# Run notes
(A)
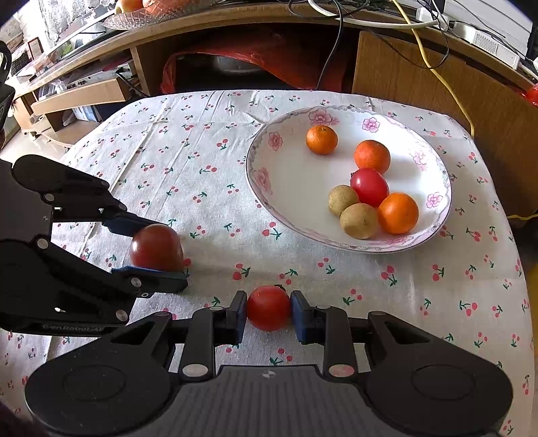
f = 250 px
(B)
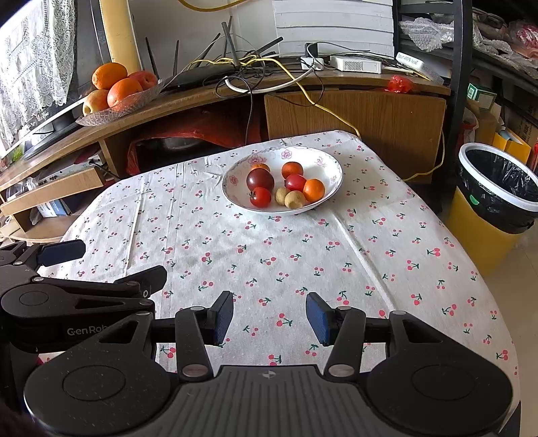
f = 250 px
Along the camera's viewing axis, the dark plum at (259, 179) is 356 mm out.
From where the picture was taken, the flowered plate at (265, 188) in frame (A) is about 198 mm away.
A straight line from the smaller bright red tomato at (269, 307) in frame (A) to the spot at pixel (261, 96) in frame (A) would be 294 mm long.
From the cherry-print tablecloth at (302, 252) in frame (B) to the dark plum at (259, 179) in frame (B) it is 129 mm.
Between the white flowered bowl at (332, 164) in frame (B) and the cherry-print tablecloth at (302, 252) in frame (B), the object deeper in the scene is the white flowered bowl.
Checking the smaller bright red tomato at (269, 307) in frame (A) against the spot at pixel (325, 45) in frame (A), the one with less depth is the smaller bright red tomato at (269, 307) in frame (A).
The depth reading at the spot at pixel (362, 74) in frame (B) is 472 mm.
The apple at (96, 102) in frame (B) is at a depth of 396 mm.
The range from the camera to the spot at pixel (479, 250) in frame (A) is 170 mm.
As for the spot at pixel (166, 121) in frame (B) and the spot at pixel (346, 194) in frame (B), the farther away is the spot at pixel (166, 121) in frame (B).
